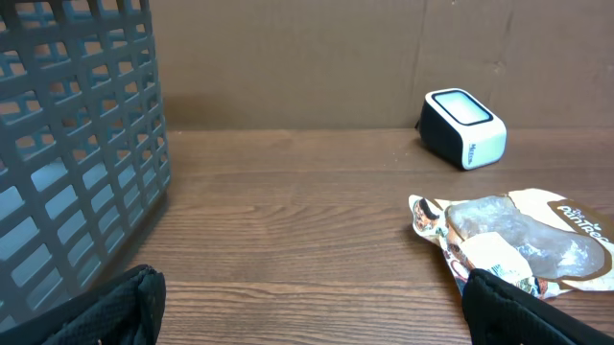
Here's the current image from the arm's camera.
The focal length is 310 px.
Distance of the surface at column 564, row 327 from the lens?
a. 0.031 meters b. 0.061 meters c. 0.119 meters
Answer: b.
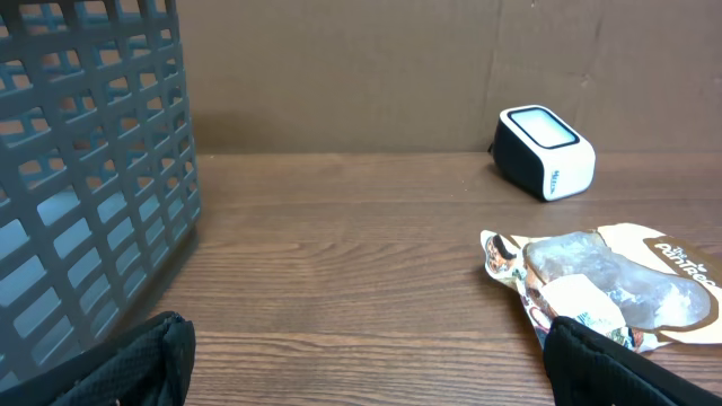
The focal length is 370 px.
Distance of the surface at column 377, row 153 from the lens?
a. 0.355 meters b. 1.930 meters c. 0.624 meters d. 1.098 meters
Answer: c.
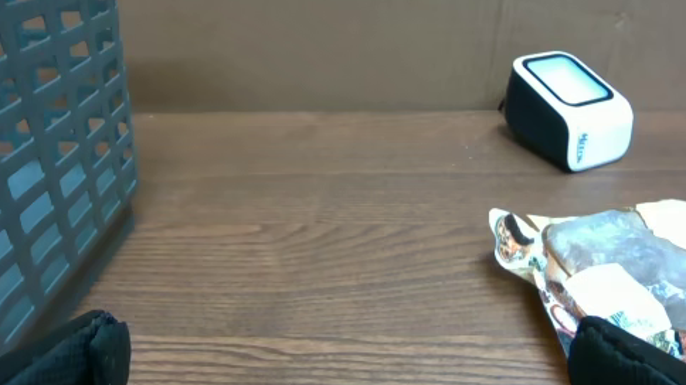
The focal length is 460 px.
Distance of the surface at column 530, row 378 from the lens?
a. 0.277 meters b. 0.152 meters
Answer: a.
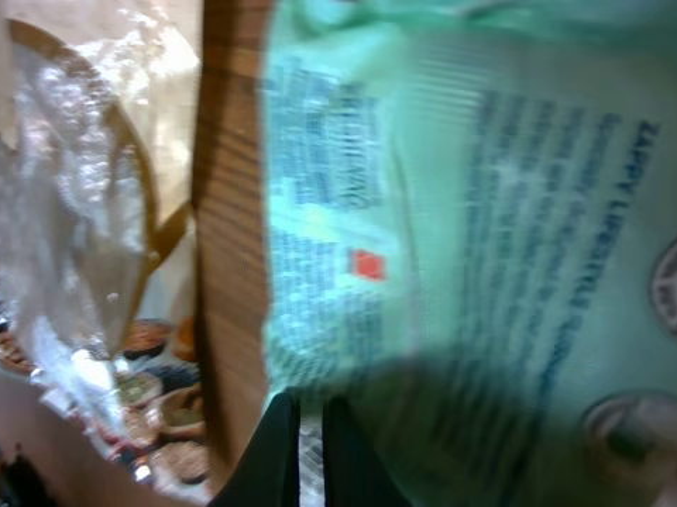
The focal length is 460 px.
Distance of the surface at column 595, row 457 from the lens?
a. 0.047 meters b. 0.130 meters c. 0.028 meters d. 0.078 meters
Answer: d.
